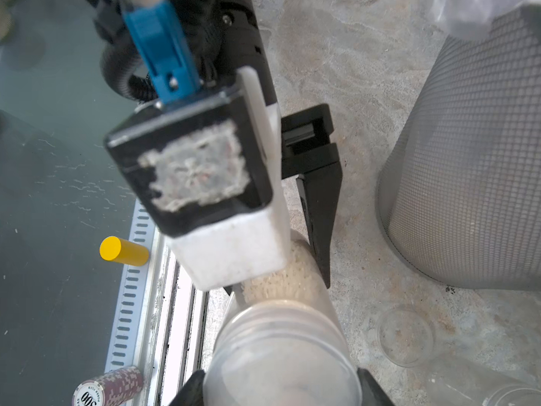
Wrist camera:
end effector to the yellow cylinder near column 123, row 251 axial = 22.8 centimetres
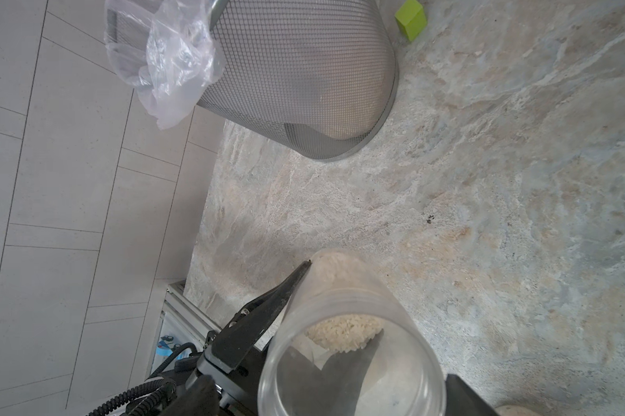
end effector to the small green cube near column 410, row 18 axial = 39.6 centimetres
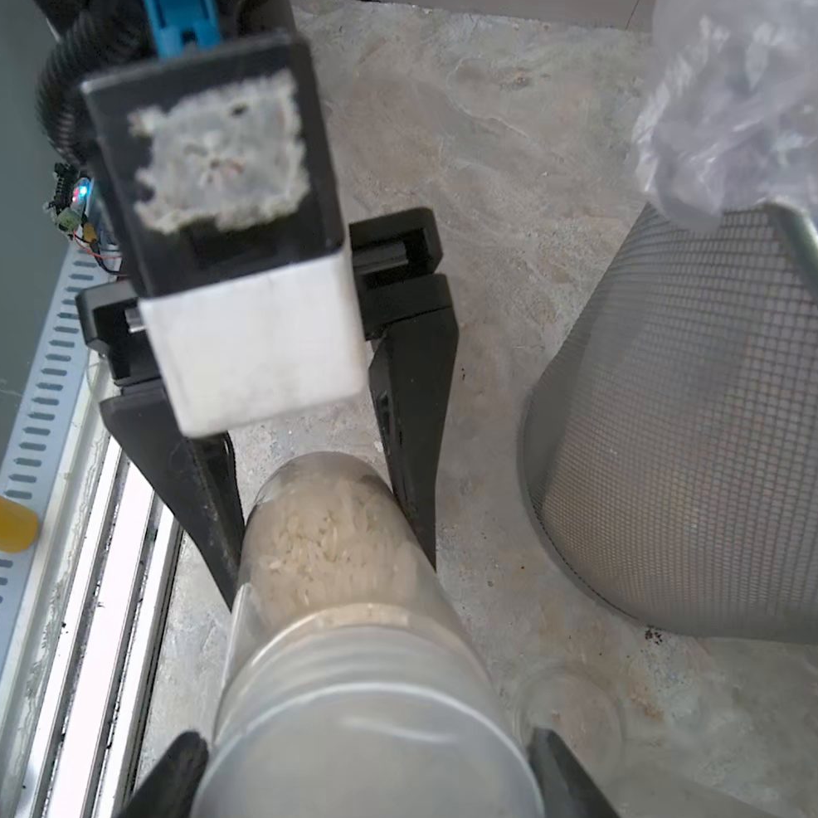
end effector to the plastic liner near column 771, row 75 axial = 9.5 centimetres
